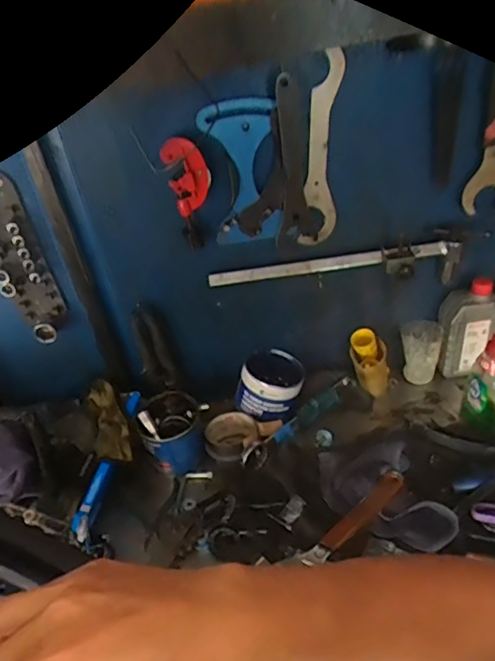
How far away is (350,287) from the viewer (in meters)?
0.848

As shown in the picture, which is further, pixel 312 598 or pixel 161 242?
pixel 161 242

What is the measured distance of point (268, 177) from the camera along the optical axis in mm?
726

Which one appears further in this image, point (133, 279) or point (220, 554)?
point (133, 279)

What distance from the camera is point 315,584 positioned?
12.63 inches

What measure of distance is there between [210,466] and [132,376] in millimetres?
197

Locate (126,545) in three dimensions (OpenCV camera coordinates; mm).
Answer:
(-171, 306, 747)

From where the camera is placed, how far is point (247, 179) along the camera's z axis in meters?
0.728

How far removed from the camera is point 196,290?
816 millimetres

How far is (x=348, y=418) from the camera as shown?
3.000 feet

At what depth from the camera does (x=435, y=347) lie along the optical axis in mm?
875

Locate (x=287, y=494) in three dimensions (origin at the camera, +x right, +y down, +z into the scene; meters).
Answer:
(0.059, 0.242, 0.772)

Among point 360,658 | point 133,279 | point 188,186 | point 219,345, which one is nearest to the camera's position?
point 360,658

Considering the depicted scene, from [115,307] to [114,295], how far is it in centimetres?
2.5

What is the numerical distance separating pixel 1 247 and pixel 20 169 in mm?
114

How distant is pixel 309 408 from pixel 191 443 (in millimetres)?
204

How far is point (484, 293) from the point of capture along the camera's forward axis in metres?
0.847

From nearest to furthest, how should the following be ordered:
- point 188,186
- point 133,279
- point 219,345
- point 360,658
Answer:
point 360,658 < point 188,186 < point 133,279 < point 219,345

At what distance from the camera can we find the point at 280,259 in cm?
80.5

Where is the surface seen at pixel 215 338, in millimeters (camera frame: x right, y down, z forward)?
(-54, 14, 882)

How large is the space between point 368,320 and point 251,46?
20.64 inches

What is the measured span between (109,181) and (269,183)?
8.59 inches

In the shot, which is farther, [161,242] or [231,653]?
[161,242]
